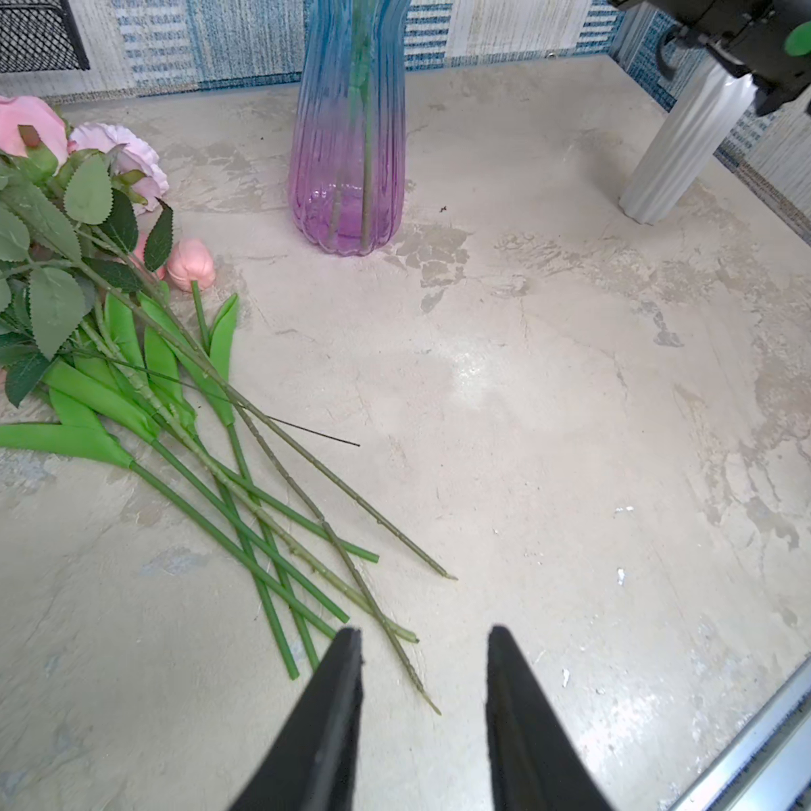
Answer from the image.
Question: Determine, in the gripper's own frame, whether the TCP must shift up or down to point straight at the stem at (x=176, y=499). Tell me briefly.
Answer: Move down.

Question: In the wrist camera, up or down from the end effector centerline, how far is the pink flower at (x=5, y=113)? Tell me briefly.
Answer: That's 106 mm up, gripper frame.

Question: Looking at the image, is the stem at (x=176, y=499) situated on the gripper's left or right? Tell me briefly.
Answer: It's left for the stem at (x=176, y=499).

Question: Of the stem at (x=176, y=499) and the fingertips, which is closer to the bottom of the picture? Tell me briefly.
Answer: The fingertips are closer to the bottom edge than the stem at (x=176, y=499).

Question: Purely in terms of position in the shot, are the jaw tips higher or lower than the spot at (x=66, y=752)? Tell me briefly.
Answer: The jaw tips are higher in the shot.

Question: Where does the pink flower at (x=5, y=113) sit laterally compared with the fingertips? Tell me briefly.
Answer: It's 257 mm left.

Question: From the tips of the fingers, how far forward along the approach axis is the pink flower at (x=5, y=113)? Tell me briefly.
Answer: About 256 mm.

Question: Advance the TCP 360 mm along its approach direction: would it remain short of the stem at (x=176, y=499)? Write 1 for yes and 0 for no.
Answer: 0

